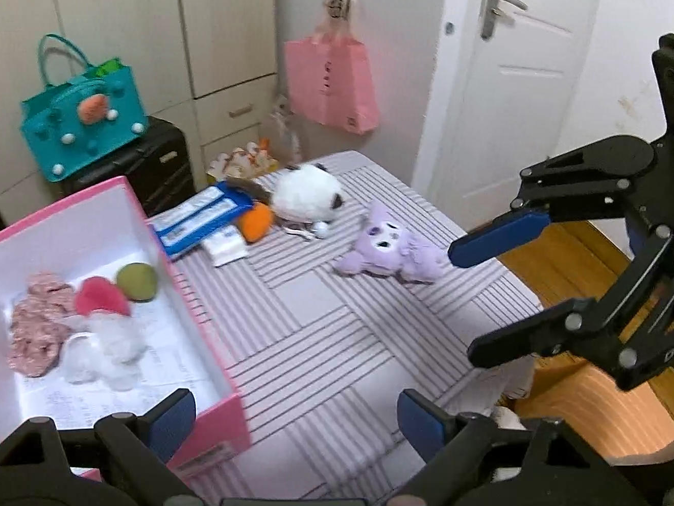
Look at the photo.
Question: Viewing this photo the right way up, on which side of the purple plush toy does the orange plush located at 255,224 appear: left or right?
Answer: left

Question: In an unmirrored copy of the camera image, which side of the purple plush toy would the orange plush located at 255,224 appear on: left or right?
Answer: left

